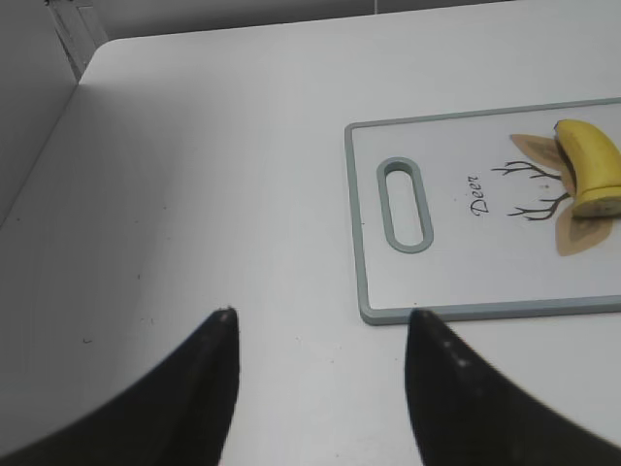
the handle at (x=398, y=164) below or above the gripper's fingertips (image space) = above
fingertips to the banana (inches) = 14.7
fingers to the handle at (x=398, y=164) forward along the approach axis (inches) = 13.4
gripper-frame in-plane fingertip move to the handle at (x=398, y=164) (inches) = right by 3.0; down by 1.5
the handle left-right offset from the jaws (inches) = right by 3.0
